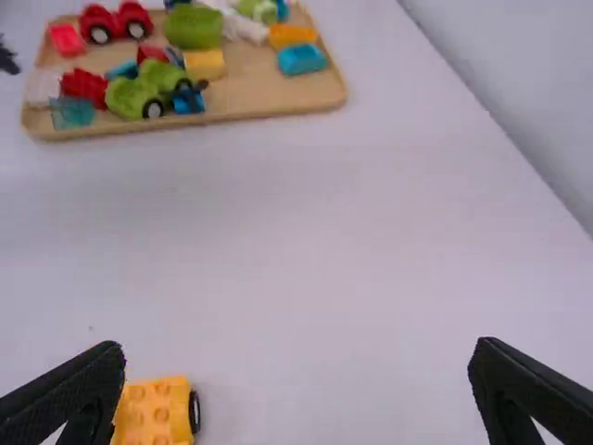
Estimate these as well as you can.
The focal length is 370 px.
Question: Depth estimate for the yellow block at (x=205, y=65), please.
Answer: 17.7 inches

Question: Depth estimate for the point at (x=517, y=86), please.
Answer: 17.9 inches

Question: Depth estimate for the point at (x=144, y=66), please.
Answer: 16.9 inches

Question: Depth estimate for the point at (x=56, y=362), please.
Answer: 10.5 inches

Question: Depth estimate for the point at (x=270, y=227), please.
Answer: 13.7 inches

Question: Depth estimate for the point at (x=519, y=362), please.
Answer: 3.0 inches

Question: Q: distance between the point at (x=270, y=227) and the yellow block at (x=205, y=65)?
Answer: 9.6 inches

